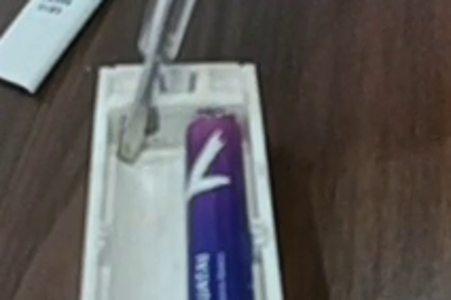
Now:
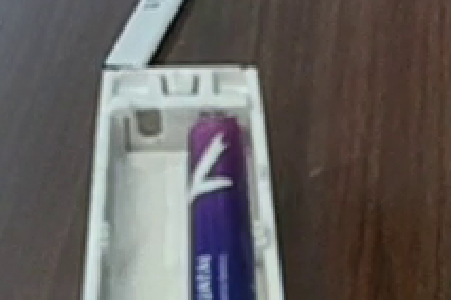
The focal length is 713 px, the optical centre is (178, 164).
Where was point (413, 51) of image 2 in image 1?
[447, 178]
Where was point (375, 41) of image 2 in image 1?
[390, 147]
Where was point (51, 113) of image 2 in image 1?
out of view
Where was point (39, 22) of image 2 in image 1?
out of view
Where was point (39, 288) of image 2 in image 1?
out of view
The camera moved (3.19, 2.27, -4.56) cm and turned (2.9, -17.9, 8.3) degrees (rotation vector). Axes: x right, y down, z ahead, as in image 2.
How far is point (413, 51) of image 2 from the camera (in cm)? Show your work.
Same point in image 1: (447, 178)
Lens distortion: too large to triangulate
Depth by eye: about 14.5 cm
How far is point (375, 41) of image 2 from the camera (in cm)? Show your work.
Same point in image 1: (390, 147)
Lens distortion: too large to triangulate
Depth by eye: about 15.7 cm
